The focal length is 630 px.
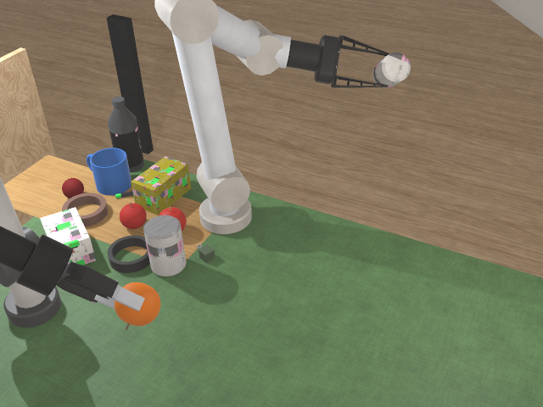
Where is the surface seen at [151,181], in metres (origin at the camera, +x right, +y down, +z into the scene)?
(-0.276, -0.050, 1.445)

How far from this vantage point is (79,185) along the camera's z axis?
1.50 meters

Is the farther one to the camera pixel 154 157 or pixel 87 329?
pixel 154 157

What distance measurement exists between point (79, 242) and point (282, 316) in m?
0.45

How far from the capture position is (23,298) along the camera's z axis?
1.18 m

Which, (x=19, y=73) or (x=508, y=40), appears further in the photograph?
(x=508, y=40)

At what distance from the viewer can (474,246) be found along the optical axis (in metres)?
2.60

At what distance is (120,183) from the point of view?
1.52 m

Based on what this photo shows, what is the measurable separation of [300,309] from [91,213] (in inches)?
22.70

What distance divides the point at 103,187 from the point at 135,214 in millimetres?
175

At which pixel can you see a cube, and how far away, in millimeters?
(206, 253), 1316 millimeters

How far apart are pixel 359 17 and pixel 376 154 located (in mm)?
1861

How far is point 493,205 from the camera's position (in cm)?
281.3

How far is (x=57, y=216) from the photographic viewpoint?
1363 millimetres

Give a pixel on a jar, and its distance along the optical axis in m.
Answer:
[391,69], 1.356 m

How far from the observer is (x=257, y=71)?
4.442 feet

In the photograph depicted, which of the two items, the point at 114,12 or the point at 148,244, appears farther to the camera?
the point at 114,12

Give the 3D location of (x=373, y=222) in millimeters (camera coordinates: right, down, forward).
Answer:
(446, 83, 2741)

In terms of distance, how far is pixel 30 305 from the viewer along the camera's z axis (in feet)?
3.90
